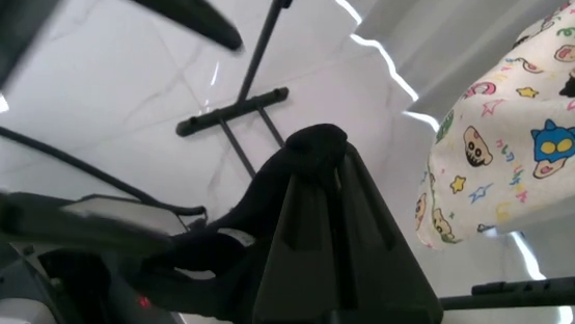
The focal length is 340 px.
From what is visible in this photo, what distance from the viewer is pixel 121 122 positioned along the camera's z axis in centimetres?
97.4

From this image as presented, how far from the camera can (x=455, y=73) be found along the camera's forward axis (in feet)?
3.99

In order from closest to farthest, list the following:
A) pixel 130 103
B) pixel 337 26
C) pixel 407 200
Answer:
pixel 130 103, pixel 407 200, pixel 337 26

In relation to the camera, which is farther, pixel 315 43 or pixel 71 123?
pixel 315 43

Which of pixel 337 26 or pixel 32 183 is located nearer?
pixel 32 183

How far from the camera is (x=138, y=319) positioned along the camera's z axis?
0.60 metres

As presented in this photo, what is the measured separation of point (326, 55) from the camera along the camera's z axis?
1.35 m

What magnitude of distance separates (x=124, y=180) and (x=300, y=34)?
86.1 centimetres

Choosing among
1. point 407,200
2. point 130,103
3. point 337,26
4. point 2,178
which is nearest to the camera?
point 2,178

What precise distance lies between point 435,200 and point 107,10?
115.8 cm

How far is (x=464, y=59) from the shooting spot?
1.18m

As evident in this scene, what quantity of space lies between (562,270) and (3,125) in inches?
71.55

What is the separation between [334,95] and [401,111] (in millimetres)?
298

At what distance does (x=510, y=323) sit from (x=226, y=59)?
135.9cm

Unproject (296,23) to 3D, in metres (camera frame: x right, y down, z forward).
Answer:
(0.035, -0.567, 1.360)

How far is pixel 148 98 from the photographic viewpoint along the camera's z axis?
1028 millimetres

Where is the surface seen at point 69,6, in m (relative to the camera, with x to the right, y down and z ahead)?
(-0.687, -0.489, 1.056)

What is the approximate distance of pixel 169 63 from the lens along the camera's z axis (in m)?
1.10

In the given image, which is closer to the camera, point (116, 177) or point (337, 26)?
point (116, 177)

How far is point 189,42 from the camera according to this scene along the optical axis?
1.16 meters

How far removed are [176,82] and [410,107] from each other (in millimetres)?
919

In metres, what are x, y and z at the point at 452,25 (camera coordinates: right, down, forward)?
(0.586, -0.488, 1.169)

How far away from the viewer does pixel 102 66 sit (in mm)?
1016
